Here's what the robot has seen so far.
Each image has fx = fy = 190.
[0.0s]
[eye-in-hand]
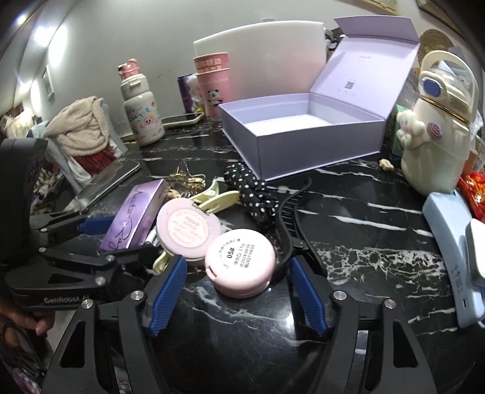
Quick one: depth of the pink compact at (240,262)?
11.9 cm
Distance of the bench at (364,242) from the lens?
13.5 cm
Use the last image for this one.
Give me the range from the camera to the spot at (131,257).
12.8 cm
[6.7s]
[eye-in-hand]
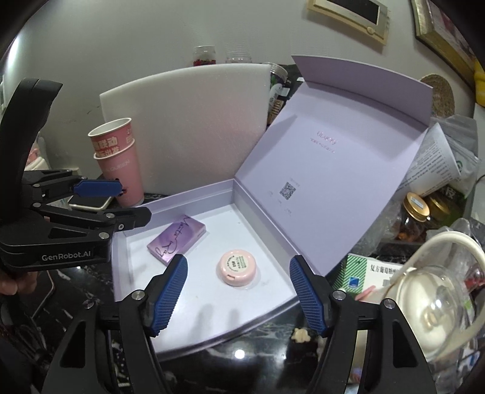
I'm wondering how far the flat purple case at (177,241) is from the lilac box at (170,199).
7.2 cm
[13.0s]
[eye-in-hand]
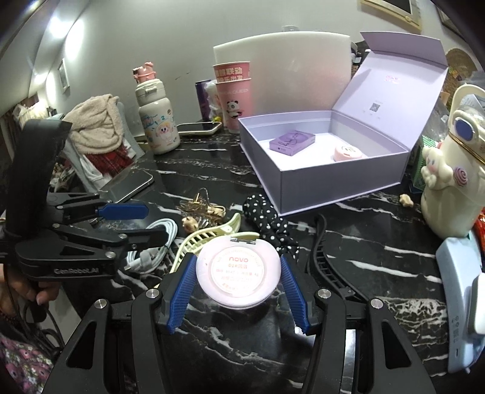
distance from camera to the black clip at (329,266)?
13.2 cm
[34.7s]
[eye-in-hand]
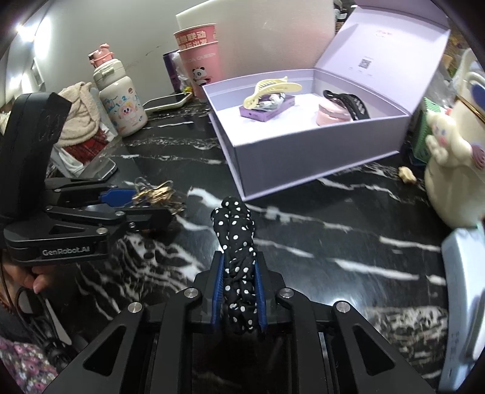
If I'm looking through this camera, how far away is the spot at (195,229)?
15.9 cm
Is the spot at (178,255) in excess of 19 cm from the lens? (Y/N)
N
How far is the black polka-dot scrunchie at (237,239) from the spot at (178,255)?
6.1 cm
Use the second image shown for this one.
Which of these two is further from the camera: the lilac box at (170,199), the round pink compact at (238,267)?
the lilac box
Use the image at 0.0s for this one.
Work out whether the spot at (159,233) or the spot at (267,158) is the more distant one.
the spot at (267,158)
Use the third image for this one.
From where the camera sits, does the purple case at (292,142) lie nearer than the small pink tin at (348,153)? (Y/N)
N
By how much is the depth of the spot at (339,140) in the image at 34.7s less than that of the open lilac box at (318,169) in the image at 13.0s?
3.3 cm
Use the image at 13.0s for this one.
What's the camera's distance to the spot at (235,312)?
13.3 cm
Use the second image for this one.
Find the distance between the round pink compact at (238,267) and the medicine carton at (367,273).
15.9 cm
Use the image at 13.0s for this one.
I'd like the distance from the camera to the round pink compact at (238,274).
11.1 cm
